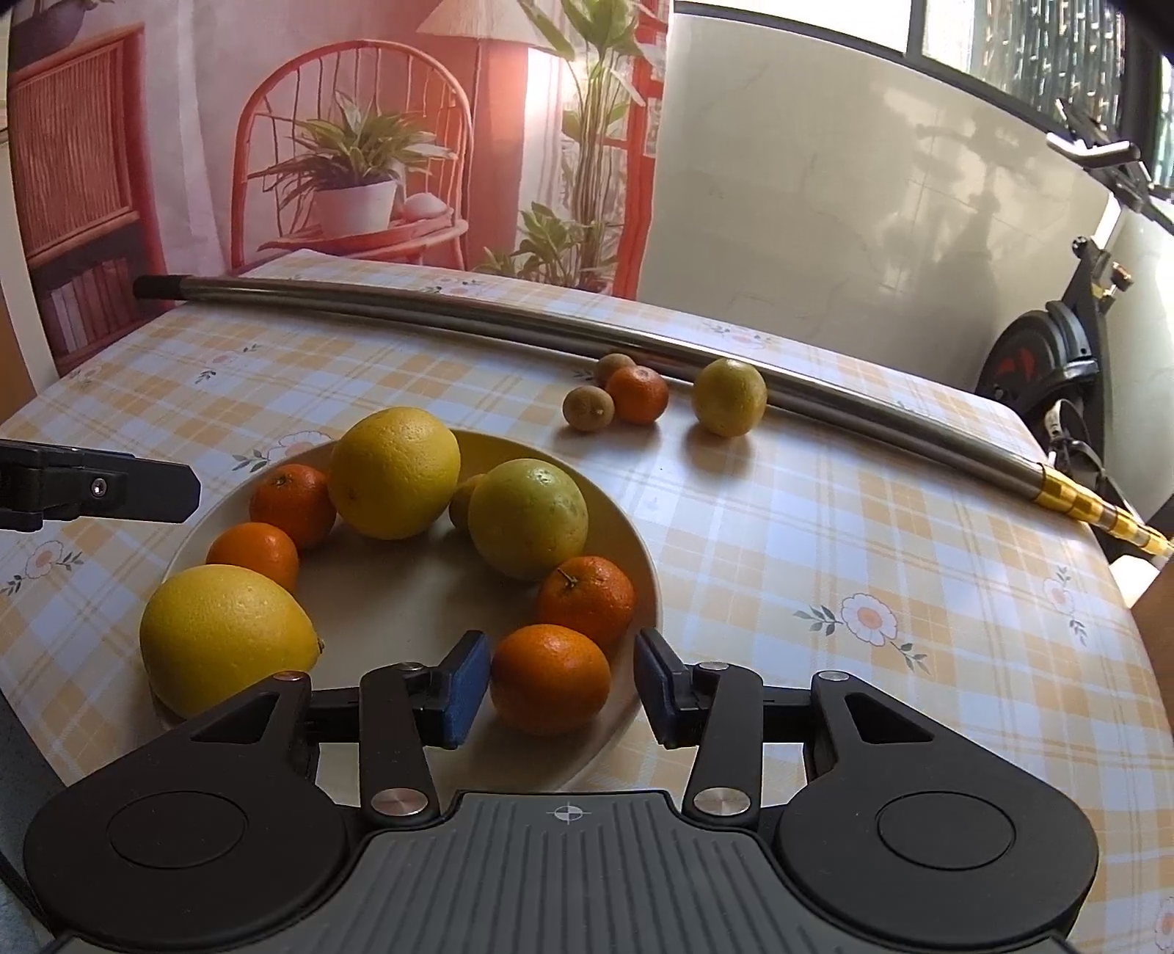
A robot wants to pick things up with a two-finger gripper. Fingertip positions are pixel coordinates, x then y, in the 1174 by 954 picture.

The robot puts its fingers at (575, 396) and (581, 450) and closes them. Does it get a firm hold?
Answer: Yes

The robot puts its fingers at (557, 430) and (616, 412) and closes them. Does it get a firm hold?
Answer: No

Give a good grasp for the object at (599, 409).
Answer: [[561, 395], [618, 449]]

